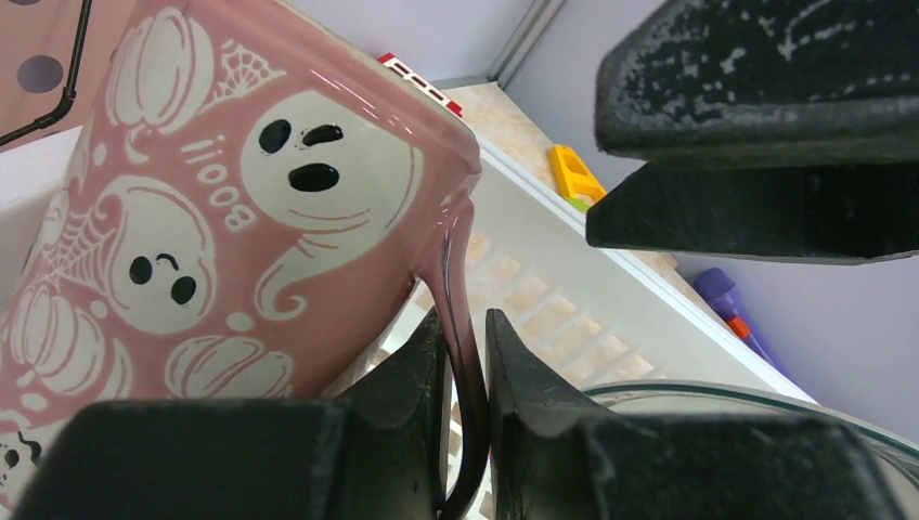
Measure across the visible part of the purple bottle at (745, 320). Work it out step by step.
True size: about 14.7 cm
Edges: (702, 272), (774, 352)
Size in pixels = sqrt((774 - 702)^2 + (352 - 272)^2) = 108 px
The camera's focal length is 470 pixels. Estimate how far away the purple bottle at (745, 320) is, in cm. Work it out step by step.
Distance = focal length * true size / size in pixels = 470 * 14.7 / 108 = 64.0 cm
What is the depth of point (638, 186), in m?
0.148
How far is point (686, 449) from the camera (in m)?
0.031
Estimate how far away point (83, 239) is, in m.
0.089
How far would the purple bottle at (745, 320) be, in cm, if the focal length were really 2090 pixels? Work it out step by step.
Distance = focal length * true size / size in pixels = 2090 * 14.7 / 108 = 284.5 cm
